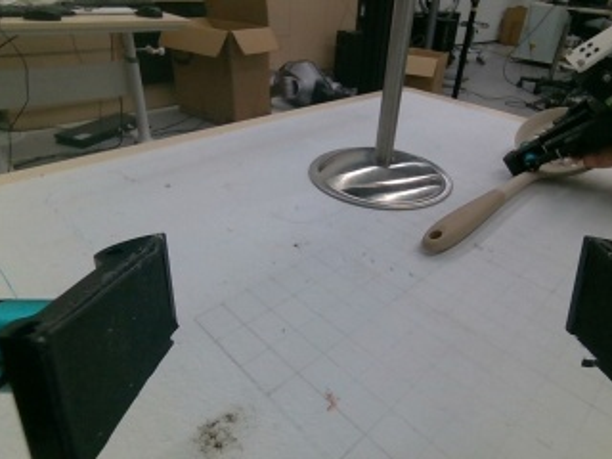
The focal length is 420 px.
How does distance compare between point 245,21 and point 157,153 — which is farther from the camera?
point 245,21

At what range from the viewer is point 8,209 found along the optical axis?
35.7 cm

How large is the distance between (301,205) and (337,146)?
0.163 meters

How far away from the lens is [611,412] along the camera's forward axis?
8.11 inches

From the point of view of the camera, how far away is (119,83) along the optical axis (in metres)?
1.928

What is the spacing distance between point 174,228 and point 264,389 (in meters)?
0.173

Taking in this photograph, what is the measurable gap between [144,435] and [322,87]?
2.582 meters

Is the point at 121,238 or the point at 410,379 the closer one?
the point at 410,379

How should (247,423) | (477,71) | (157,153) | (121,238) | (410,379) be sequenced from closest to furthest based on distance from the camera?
(247,423)
(410,379)
(121,238)
(157,153)
(477,71)

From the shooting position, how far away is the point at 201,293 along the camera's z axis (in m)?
0.275

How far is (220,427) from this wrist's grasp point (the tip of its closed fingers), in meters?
0.131

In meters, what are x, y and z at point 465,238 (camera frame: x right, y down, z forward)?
(0.135, 0.007, 0.342)

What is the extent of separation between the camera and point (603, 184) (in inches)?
17.87

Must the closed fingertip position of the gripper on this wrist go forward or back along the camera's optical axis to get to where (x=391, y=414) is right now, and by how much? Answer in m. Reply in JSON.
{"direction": "forward", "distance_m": 0.090}

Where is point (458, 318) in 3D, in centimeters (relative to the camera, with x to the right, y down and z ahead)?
(9.8, 5.7, 26.1)

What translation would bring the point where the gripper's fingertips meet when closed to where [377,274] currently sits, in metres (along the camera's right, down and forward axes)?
(0.036, 0.025, 0.186)

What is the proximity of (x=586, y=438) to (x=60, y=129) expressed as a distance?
102.40 inches

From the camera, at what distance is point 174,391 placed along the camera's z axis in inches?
8.35

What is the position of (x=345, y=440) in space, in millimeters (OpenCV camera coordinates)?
(18, 98, 191)

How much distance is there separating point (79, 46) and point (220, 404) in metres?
2.267

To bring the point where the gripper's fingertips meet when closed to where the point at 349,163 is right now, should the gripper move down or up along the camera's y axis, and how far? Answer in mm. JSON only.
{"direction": "up", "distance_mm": 79}

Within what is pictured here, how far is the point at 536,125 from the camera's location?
49.1 centimetres

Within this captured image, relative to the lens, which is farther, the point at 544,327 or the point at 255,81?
the point at 255,81

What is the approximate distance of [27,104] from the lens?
5.655 feet

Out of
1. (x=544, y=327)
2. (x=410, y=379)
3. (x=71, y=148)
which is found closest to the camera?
(x=410, y=379)

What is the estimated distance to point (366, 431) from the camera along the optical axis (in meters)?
0.195

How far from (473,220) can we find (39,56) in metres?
2.187
